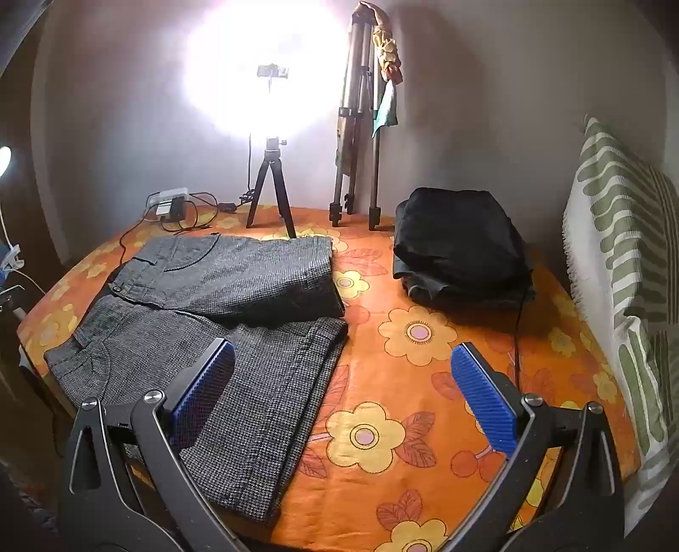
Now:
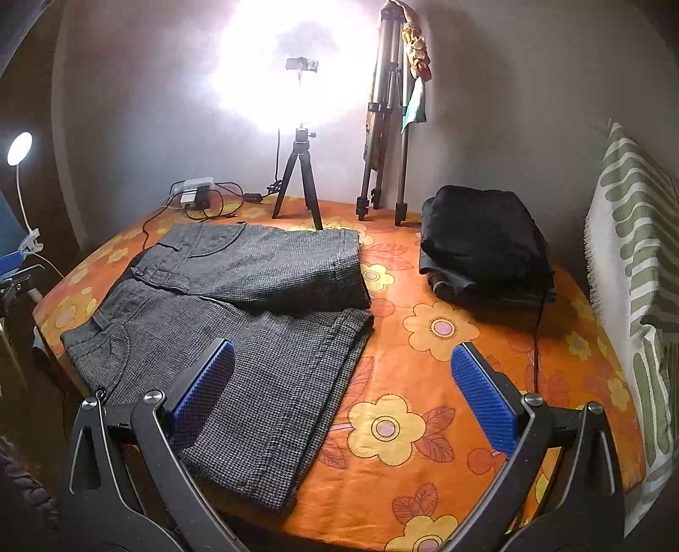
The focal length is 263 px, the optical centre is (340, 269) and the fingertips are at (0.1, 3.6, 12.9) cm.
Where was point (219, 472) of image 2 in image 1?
[202, 486]
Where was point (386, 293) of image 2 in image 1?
[360, 300]
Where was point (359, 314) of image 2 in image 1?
[333, 322]
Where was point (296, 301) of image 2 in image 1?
[270, 312]
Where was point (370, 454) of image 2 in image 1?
[350, 463]
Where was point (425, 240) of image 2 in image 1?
[398, 245]
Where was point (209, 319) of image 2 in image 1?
[184, 334]
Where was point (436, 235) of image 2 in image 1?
[409, 238]
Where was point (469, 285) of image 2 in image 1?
[444, 287]
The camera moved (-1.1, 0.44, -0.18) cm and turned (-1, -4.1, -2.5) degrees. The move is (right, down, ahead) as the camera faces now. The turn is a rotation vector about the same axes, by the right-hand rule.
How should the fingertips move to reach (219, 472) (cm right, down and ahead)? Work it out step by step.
Same point in image 1: (202, 486)
Lens distortion: too large to triangulate
Depth ≈ 14.9 cm
Right of the camera ≈ -9.9 cm
Down from the camera ≈ 16.5 cm
Offset = (right, down, depth) - fingertips = (-9.9, 16.5, 14.9) - (0.1, 3.6, 12.9) = (-10.0, 12.9, 2.0) cm
Between the fingers? no
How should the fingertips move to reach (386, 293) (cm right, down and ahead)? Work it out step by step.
Same point in image 1: (360, 300)
Lens distortion: small
With the camera's turn undone = (360, 300) rotated by (1, 4.1, 2.5) degrees = (378, 297)
Parallax in x = 378 - 386 = -8 px, too small to triangulate
Depth ≈ 35.5 cm
Right of the camera = (x - centre x) × depth / focal length = (386 - 340) × 35.5 / 263 = 6.2 cm
Down from the camera = (y - centre y) × depth / focal length = (293 - 269) × 35.5 / 263 = 3.2 cm
Offset = (right, down, depth) - fingertips = (6.2, 3.2, 35.5) - (0.1, 3.6, 12.9) = (6.1, -0.4, 22.6) cm
Between the fingers? no
